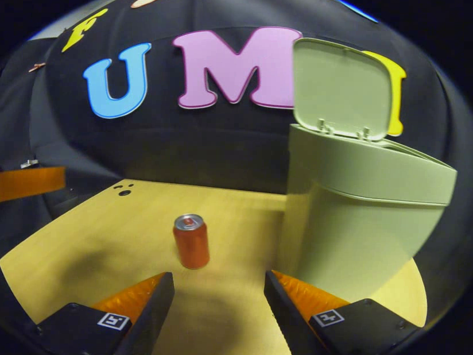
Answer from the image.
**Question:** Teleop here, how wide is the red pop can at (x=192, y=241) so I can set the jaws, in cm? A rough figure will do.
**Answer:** 6 cm

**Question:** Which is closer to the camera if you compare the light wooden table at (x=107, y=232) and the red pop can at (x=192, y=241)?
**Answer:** The red pop can

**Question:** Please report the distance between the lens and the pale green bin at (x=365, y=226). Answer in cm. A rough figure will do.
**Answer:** 12 cm

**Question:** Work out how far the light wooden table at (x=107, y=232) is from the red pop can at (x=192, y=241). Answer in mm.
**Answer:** 319 mm

